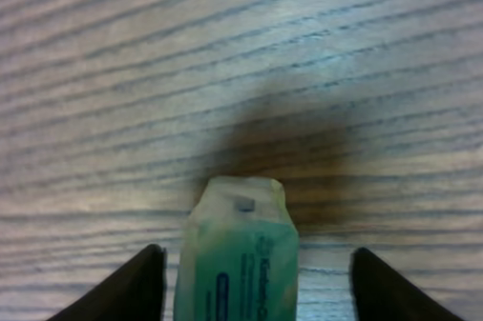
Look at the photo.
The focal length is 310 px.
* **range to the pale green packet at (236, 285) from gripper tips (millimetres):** 29
